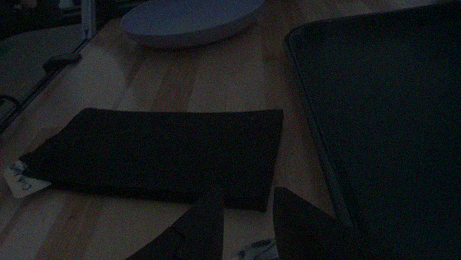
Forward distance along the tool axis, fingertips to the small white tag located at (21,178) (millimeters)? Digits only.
154
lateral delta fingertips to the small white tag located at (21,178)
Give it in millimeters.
left: 188
